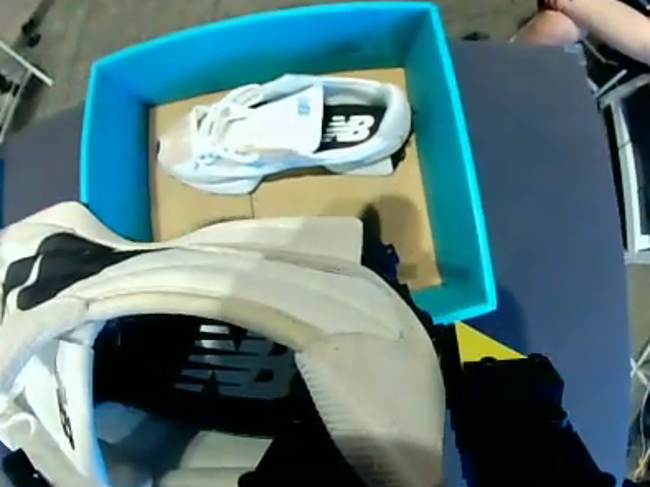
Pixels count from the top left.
Of the spot at <462, 7> and the box at <451, 170>, which sits deeper in the scene? -> spot at <462, 7>
Compare the depth of the spot at <523, 332> and the spot at <325, 50>. Which is farther? -> spot at <523, 332>
Which one is closer to the lens, the spot at <573, 56> or the spot at <632, 159>, in this image? -> spot at <573, 56>
How long would a straight line from the spot at <573, 56> to the box at <451, 170> be (metres)? Leave out the unit. -> 0.374
From this vantage point, how far off is the spot at <157, 119> (metres)? Leave out the unit. -> 0.415
is the spot at <520, 263> closer than 0.24 metres to the camera
(Y/N) -> N
